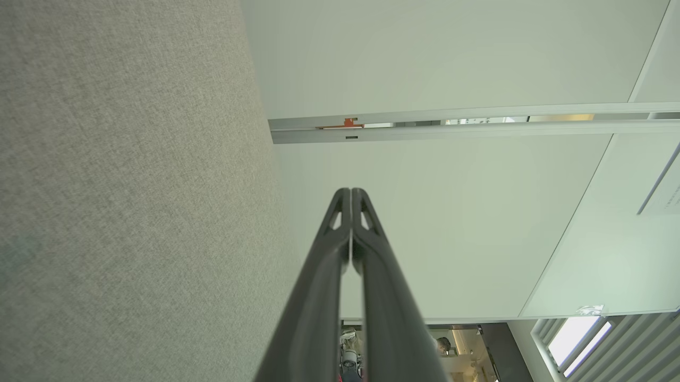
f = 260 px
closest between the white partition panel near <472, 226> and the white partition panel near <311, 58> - the white partition panel near <311, 58>
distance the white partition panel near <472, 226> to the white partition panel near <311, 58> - 739 millimeters
